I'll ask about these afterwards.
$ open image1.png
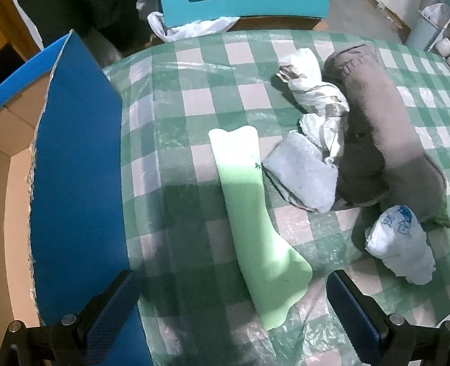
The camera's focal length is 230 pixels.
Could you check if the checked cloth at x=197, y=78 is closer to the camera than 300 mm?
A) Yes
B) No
A
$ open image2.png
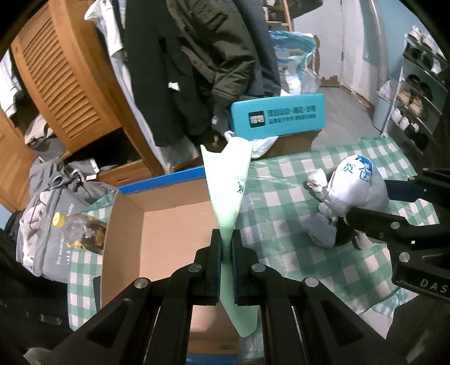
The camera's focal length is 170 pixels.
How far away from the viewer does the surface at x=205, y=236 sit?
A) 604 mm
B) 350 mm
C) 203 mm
B
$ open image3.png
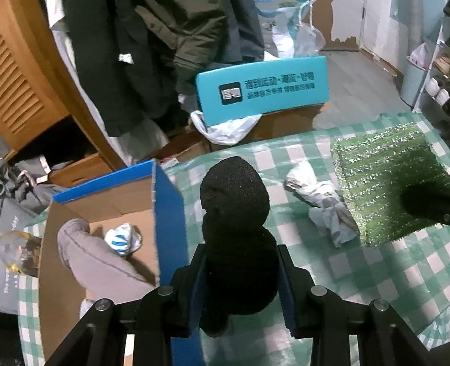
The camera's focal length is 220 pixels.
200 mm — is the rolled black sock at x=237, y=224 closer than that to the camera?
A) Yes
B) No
A
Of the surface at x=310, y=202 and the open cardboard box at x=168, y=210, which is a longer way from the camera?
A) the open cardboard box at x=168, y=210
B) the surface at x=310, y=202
B
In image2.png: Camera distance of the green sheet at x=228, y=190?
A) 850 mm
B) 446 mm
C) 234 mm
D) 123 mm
D
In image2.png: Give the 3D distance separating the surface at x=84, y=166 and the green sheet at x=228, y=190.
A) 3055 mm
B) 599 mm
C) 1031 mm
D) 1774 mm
C
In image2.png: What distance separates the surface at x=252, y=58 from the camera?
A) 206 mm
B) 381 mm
B
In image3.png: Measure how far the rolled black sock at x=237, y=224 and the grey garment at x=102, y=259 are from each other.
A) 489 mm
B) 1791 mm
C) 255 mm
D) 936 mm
C
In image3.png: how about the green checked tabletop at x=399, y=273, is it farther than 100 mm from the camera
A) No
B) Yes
B
